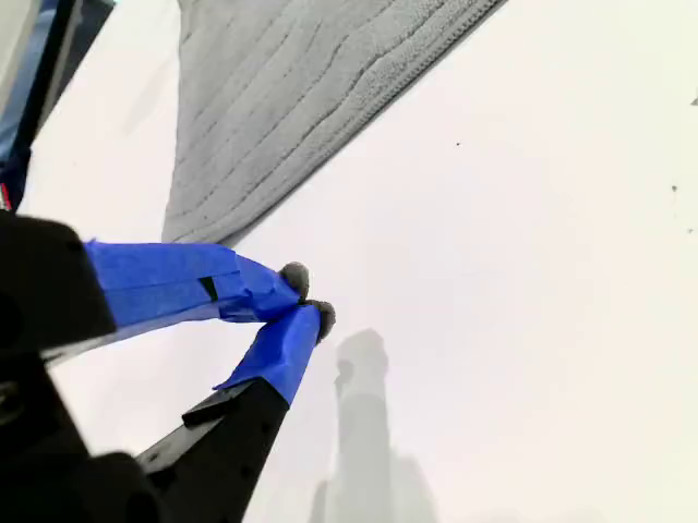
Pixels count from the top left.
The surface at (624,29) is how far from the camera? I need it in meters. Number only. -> 0.131
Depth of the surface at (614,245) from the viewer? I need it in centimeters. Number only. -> 11.8
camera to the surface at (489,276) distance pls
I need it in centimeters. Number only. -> 13.9
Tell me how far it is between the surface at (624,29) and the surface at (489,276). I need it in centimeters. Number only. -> 7.4
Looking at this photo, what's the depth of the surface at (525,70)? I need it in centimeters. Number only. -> 14.9
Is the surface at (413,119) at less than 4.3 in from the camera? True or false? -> False.
